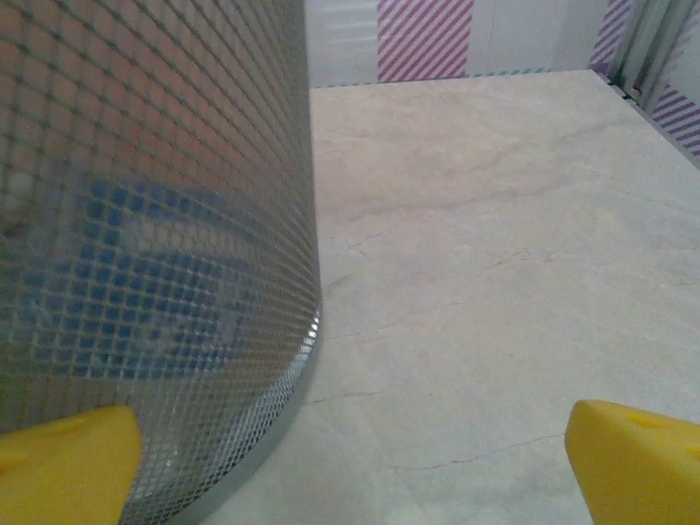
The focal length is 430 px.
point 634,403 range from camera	17.8 cm.
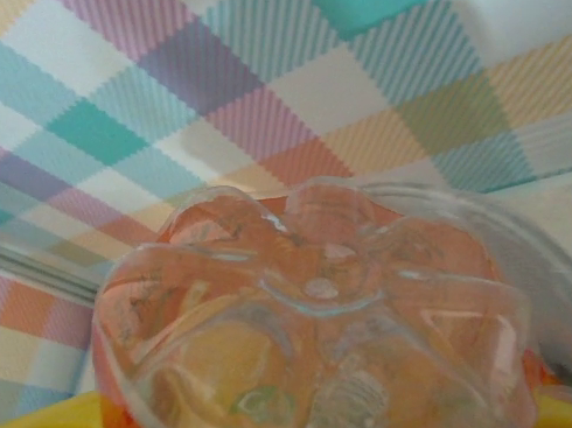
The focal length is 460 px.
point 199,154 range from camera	54.3 cm.
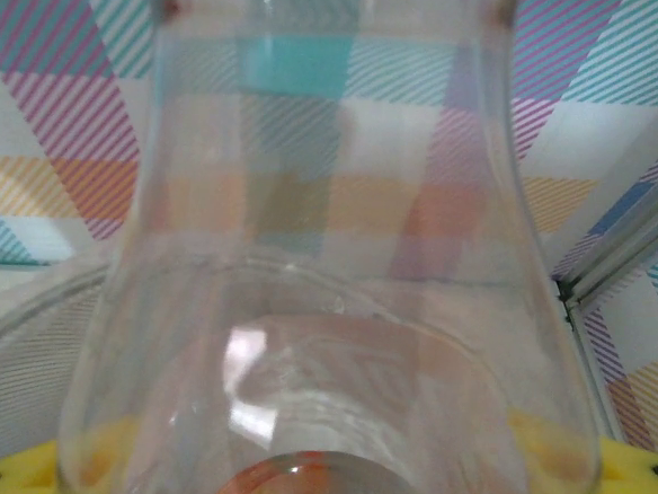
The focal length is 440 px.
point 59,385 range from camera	21.5 cm.
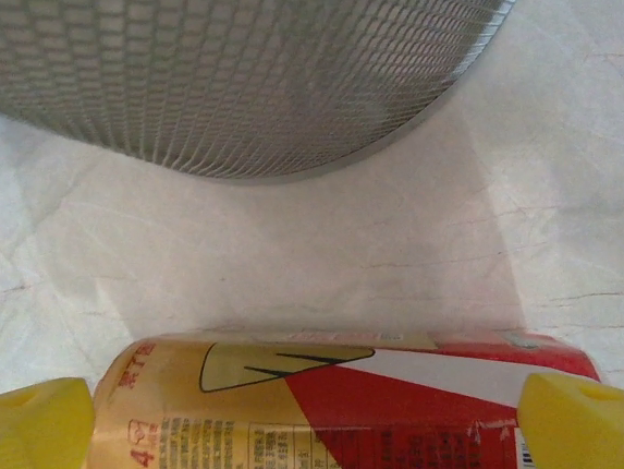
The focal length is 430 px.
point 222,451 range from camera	10.6 cm.
